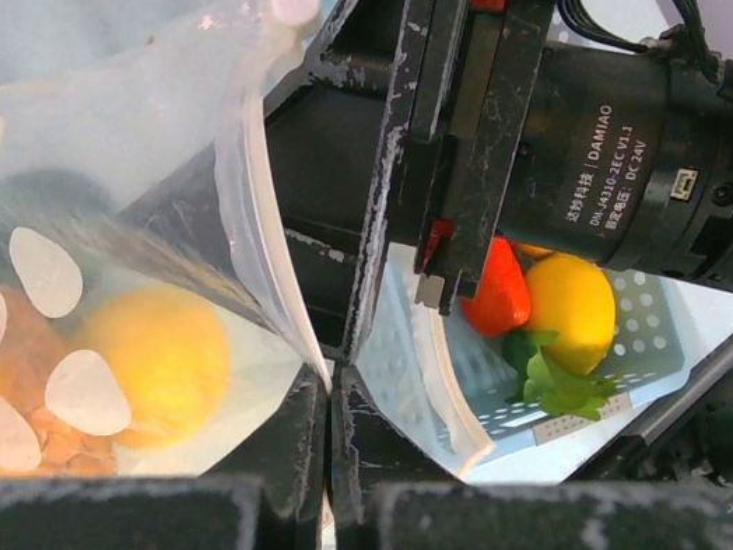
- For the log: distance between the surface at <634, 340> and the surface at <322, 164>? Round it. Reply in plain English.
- I'd say 14 in.
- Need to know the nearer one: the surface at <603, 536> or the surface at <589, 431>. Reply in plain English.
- Pretty sure it's the surface at <603, 536>.
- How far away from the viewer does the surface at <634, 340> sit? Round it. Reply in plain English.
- The camera is 17 in from the surface at <634, 340>.
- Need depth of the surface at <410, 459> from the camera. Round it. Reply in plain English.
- 3 in.
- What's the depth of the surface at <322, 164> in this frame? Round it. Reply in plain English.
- It's 6 in away.
